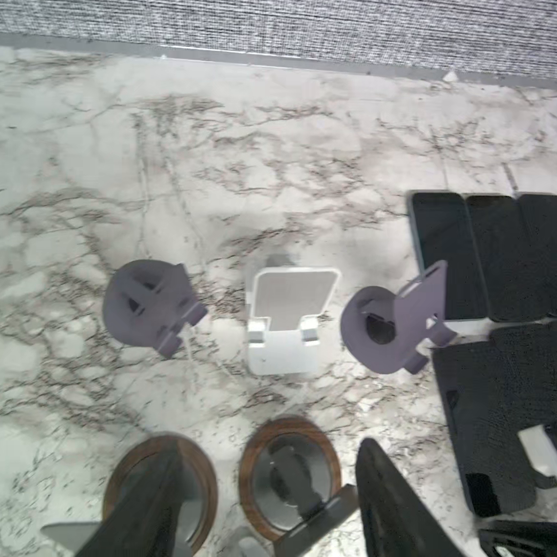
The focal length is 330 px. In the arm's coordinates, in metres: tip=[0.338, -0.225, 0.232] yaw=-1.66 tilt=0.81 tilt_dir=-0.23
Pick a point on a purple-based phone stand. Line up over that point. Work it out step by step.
Purple-based phone stand: at (376, 322)
Where the gripper would land: (229, 415)
Gap right in the image ≈ 0.152 m
Gap up in the image ≈ 0.084 m
Image right, in the arm's axes = (cos(yaw), sin(yaw)) = (cos(-1.66), sin(-1.66)) = (-0.089, -0.996)
Image up, in the arm's axes = (-sin(yaw), cos(yaw)) = (0.996, -0.089)
Move = gap right × image right + gap up × image up = 0.152 × (-0.089, -0.996) + 0.084 × (0.996, -0.089) = (0.070, -0.159) m
New position = tip + move = (0.338, -0.225) + (0.070, -0.159) = (0.408, -0.384) m
Length of the move = √(0.070² + (-0.159)²) = 0.174 m
Lined up already (within 0.02 m)? 0.174 ≥ 0.02, so no
